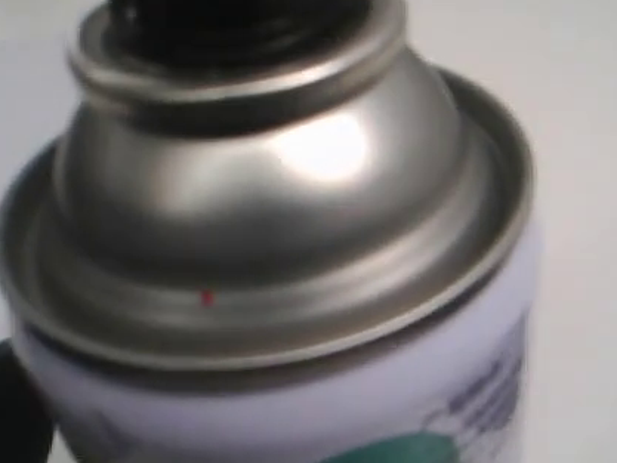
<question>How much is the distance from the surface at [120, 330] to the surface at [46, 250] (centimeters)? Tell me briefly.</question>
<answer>The real-world distance between the surface at [120, 330] and the surface at [46, 250] is approximately 1.4cm.</answer>
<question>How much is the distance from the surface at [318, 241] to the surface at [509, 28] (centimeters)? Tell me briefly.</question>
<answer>The real-world distance between the surface at [318, 241] and the surface at [509, 28] is approximately 37.7cm.</answer>
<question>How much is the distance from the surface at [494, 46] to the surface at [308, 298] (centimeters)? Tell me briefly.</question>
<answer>The real-world distance between the surface at [494, 46] and the surface at [308, 298] is approximately 35.7cm.</answer>
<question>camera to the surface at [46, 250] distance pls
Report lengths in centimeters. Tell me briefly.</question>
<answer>The surface at [46, 250] has a depth from the camera of 7.3cm.</answer>
